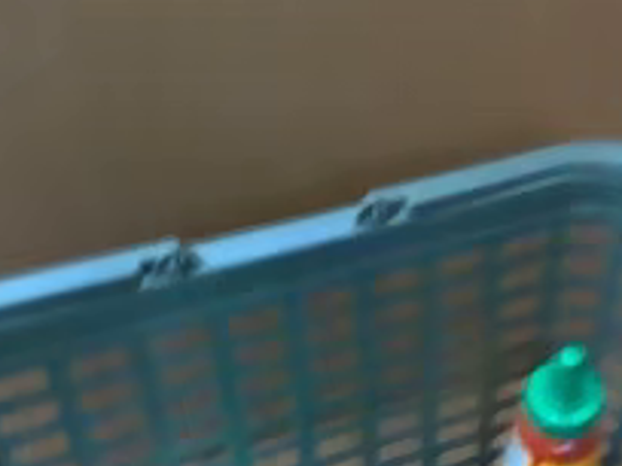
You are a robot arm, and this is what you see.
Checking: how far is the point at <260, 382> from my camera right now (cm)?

~53.8cm

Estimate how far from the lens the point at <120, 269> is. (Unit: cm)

~47.4cm

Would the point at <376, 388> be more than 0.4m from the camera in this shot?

Yes

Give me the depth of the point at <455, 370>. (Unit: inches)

~22.4in

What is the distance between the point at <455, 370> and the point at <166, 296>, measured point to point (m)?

~0.177m

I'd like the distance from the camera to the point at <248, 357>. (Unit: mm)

~525mm

